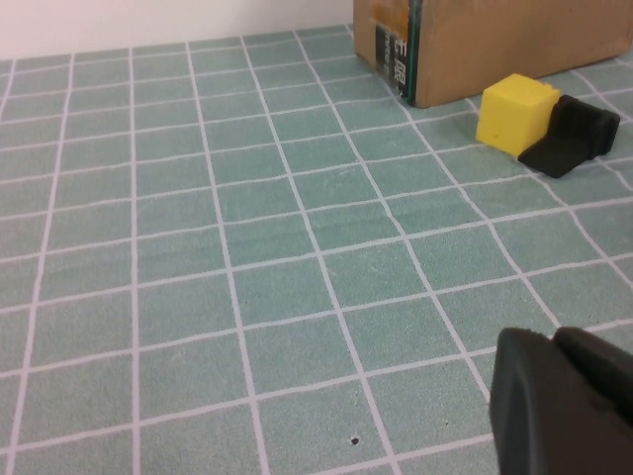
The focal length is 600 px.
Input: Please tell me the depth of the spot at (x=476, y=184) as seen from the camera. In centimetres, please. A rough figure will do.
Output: 37 centimetres
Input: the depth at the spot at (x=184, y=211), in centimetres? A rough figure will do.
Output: 37 centimetres
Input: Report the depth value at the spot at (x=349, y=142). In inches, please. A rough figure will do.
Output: 17 inches
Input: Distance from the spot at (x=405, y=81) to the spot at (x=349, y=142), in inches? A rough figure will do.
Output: 3 inches
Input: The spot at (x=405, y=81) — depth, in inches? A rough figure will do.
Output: 18 inches
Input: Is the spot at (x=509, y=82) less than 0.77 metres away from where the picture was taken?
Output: yes
